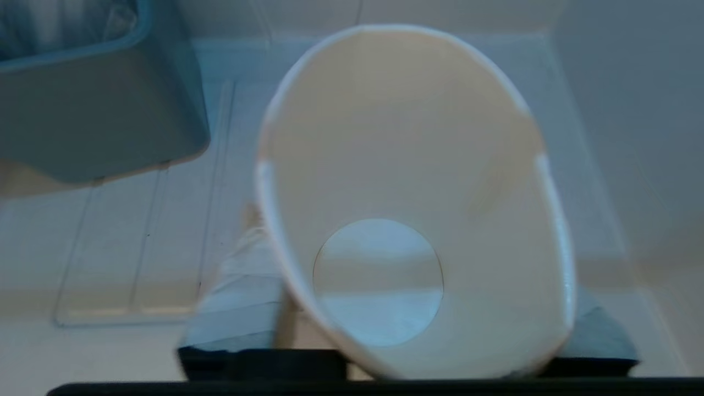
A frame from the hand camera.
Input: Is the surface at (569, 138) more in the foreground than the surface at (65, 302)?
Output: No.
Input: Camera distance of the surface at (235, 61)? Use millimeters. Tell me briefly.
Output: 440 mm from the camera.
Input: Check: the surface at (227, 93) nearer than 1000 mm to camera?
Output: Yes.
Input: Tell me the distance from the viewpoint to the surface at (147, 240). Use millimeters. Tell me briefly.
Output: Somewhere near 354 mm.
